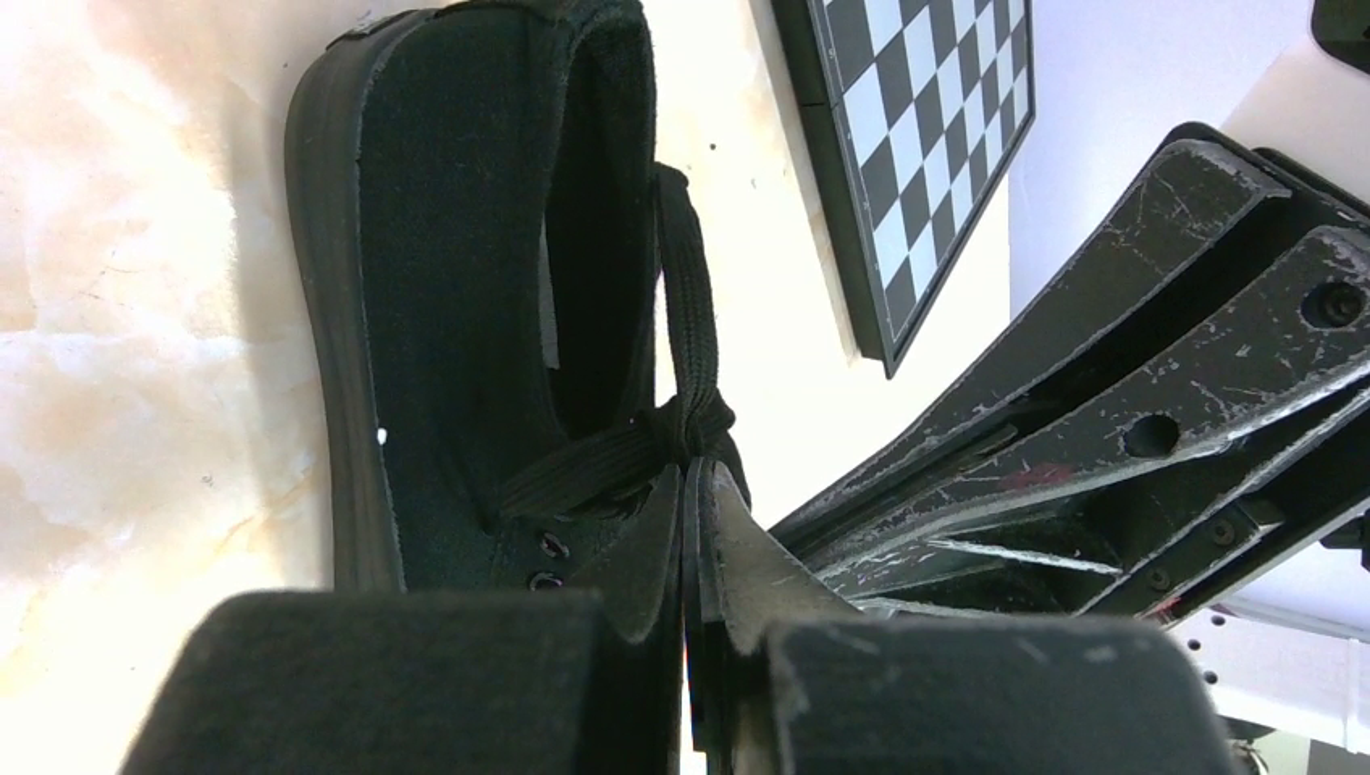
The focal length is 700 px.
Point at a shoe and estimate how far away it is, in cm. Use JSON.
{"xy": [487, 209], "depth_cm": 15.5}
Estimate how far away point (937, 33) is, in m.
0.380
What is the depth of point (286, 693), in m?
0.032
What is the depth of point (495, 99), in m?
0.146
